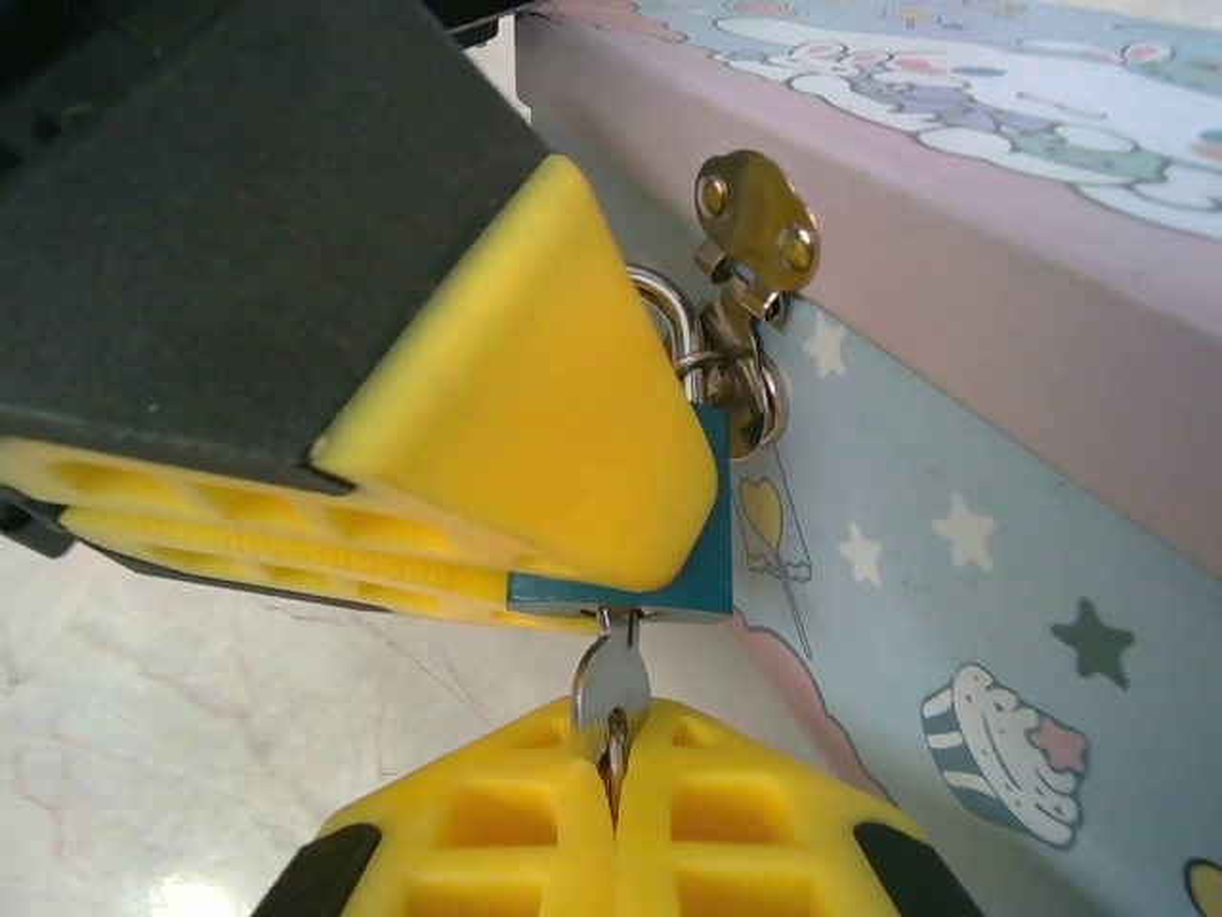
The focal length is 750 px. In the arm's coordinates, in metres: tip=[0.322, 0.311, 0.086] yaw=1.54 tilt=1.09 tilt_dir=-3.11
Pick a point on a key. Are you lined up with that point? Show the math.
Key: pixel (611, 684)
Going straight down, the gripper lands at: (614, 744)
Gap right in the image ~ 0.001 m
Gap up in the image ~ 0.002 m
Image right, in the arm's axes = (cos(yaw), sin(yaw)) = (cos(1.54), sin(1.54)) = (0.031, 1.000)
Image up, in the arm's axes = (-sin(yaw), cos(yaw)) = (-1.000, 0.031)
Move = gap right * image right + gap up * image up = 0.001 * (0.031, 1.000) + 0.002 * (-1.000, 0.031) = (-0.002, 0.001) m
New position = tip + move = (0.322, 0.311) + (-0.002, 0.001) = (0.320, 0.312) m
Distance to move = sqrt((-0.002)**2 + 0.001**2) = 0.002 m
Lined up (within 0.02 m)? 0.002 < 0.02, so yes
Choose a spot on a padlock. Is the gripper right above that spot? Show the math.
Padlock: pixel (709, 556)
Going straight down, the gripper lands at: (614, 744)
Gap right in the image ~ 0.013 m
Gap up in the image ~ 0.012 m
Image right, in the arm's axes = (cos(yaw), sin(yaw)) = (cos(1.54), sin(1.54)) = (0.031, 1.000)
Image up, in the arm's axes = (-sin(yaw), cos(yaw)) = (-1.000, 0.031)
Move = gap right * image right + gap up * image up = 0.013 * (0.031, 1.000) + 0.012 * (-1.000, 0.031) = (-0.012, 0.013) m
New position = tip + move = (0.322, 0.311) + (-0.012, 0.013) = (0.310, 0.324) m
Distance to move = sqrt((-0.012)**2 + 0.013**2) = 0.018 m
Lined up (within 0.02 m)? 0.018 < 0.02, so yes
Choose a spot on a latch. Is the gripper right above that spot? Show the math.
Latch: pixel (760, 218)
Going straight down, the gripper lands at: (614, 744)
Gap right in the image ~ 0.022 m
Gap up in the image ~ 0.047 m
Image right, in the arm's axes = (cos(yaw), sin(yaw)) = (cos(1.54), sin(1.54)) = (0.031, 1.000)
Image up, in the arm's axes = (-sin(yaw), cos(yaw)) = (-1.000, 0.031)
Move = gap right * image right + gap up * image up = 0.022 * (0.031, 1.000) + 0.047 * (-1.000, 0.031) = (-0.046, 0.023) m
New position = tip + move = (0.322, 0.311) + (-0.046, 0.023) = (0.276, 0.334) m
Distance to move = sqrt((-0.046)**2 + 0.023**2) = 0.051 m
Lined up (within 0.02 m)? 0.051 >= 0.02, so no
